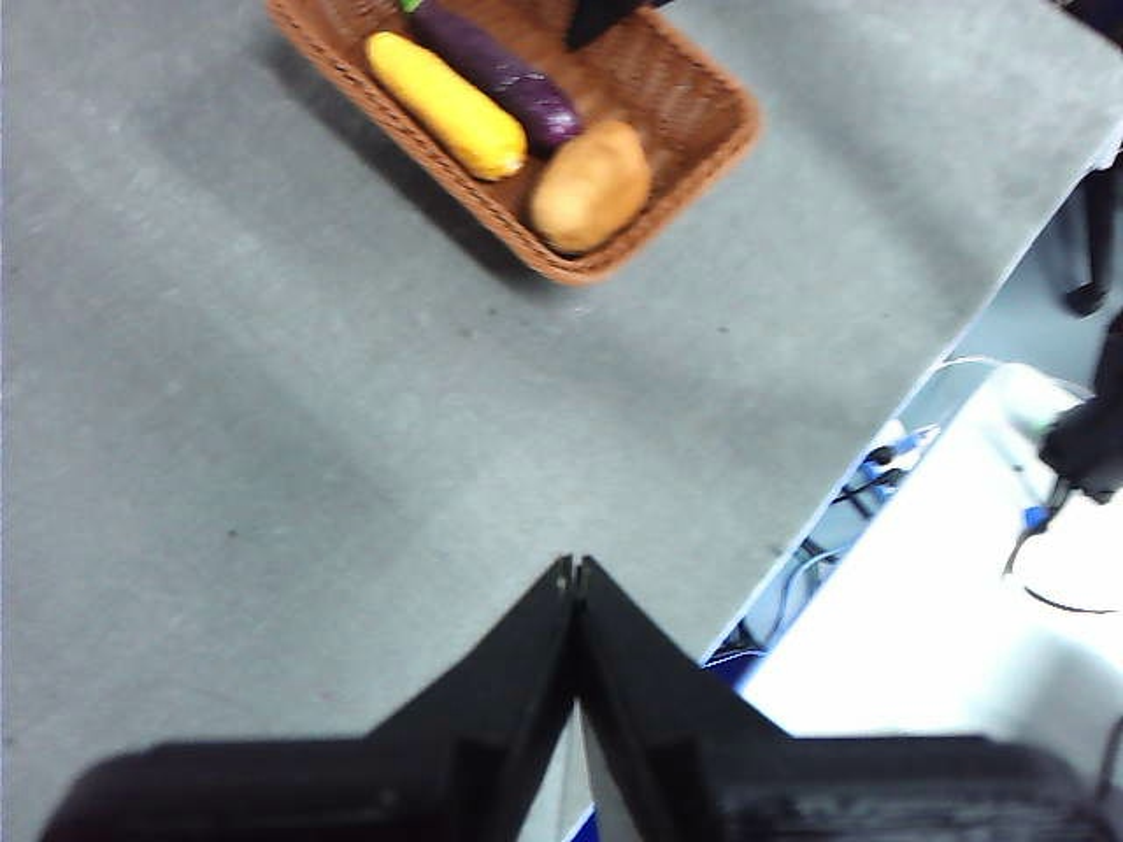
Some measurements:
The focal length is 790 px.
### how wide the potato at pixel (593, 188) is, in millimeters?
87

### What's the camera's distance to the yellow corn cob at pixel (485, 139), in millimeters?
526

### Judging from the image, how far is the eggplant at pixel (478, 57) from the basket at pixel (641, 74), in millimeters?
114

